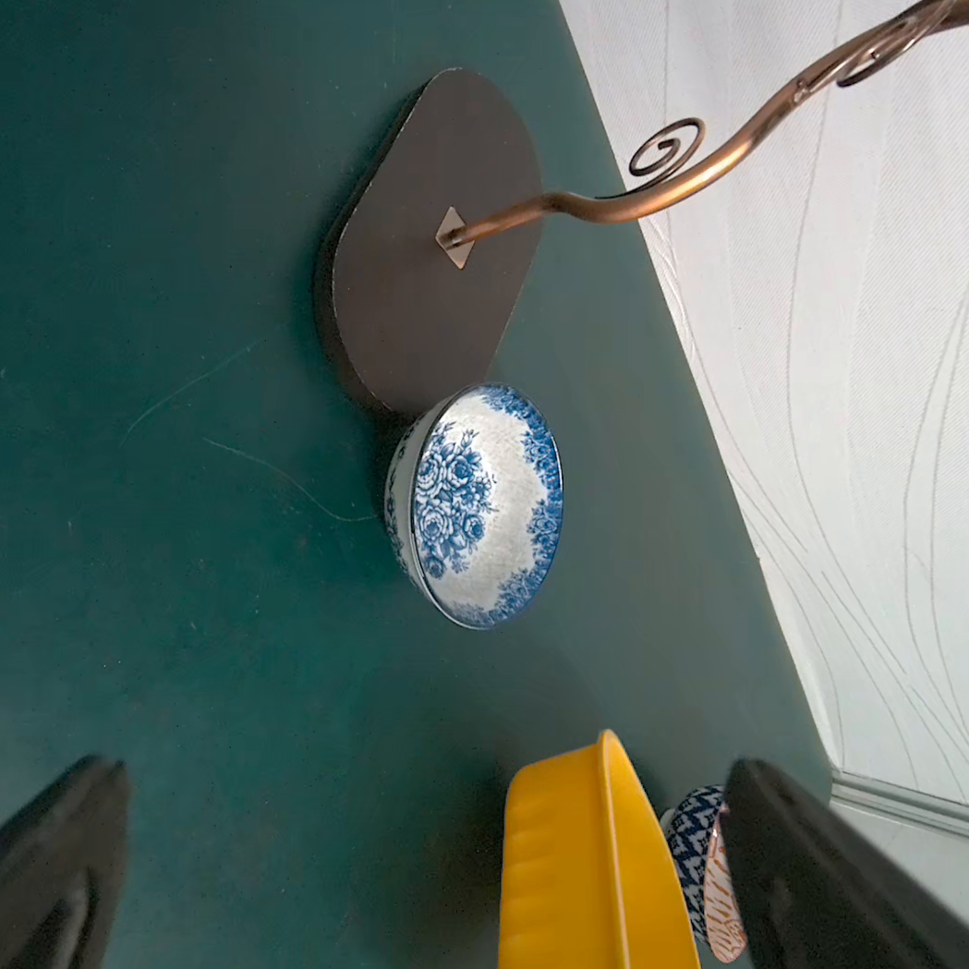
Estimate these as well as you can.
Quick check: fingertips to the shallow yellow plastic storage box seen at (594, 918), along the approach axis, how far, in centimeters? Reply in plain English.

Along the gripper's pointing direction, the shallow yellow plastic storage box seen at (594, 918) lies ahead of the fingertips by 8.7 centimeters.

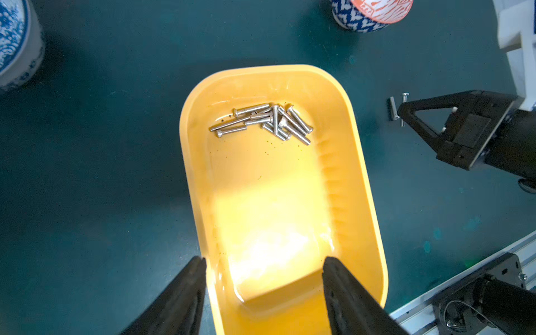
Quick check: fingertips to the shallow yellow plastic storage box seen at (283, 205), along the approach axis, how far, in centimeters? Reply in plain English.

Along the gripper's pointing direction, the shallow yellow plastic storage box seen at (283, 205) lies ahead of the fingertips by 11.5 centimeters.

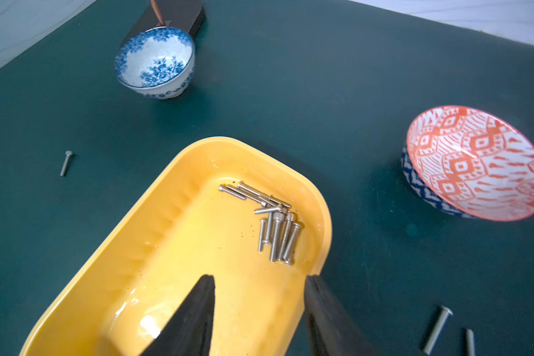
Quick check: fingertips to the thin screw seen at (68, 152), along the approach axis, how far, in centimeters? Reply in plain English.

Along the gripper's pointing direction, the thin screw seen at (68, 152) lies ahead of the fingertips by 21.5 centimeters.

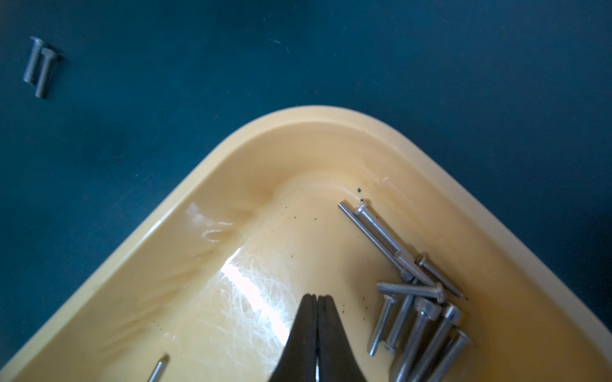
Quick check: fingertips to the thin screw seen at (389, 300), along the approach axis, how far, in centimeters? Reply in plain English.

Along the gripper's pointing direction, the thin screw seen at (389, 300) lies ahead of the fingertips by 2.1 centimeters.

